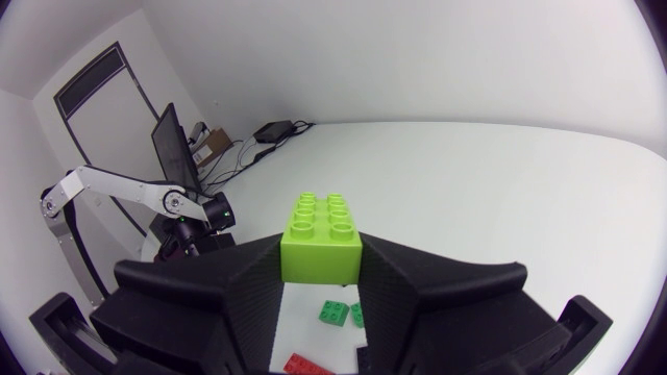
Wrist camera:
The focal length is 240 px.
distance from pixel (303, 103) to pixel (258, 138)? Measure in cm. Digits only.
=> 32.3
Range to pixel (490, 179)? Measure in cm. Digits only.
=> 34.8
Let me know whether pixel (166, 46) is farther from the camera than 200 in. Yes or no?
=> No
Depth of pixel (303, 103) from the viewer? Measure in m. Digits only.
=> 1.001
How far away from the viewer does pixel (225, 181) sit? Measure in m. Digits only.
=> 0.998
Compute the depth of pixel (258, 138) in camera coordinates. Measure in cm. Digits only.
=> 117.3
